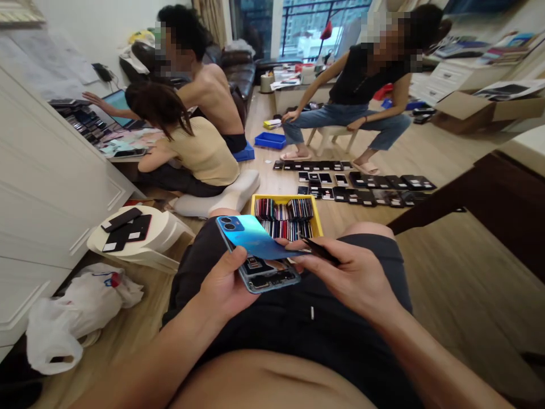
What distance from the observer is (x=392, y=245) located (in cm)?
47.0

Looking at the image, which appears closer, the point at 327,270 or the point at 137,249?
the point at 327,270

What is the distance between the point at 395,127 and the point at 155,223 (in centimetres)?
153.3

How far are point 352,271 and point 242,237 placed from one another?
0.471 feet

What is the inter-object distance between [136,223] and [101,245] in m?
0.154

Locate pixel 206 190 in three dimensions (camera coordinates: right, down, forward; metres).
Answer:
(-0.385, -0.109, 0.978)

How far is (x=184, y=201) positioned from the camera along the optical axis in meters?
1.034

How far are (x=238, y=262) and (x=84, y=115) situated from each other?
1.383m

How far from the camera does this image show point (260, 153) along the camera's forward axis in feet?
5.302

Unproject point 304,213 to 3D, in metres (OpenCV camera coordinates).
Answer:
(0.167, 0.067, 1.006)

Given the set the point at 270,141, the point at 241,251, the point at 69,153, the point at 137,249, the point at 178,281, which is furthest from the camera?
the point at 270,141

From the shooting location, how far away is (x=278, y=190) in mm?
1307

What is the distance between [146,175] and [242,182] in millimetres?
543

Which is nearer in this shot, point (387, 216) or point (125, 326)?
point (125, 326)

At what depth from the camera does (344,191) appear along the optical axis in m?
1.328

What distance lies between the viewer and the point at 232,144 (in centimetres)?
129.9

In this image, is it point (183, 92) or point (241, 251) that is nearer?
point (241, 251)

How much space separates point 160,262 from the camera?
635 millimetres

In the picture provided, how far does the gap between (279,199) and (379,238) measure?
2.179 feet

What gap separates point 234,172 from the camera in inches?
40.06

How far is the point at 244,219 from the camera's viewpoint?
1.027ft

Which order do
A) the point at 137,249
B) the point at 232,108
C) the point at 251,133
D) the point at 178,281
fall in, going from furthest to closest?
the point at 251,133
the point at 232,108
the point at 137,249
the point at 178,281

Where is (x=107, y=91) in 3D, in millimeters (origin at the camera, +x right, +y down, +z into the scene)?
(-1146, -1054, 1040)
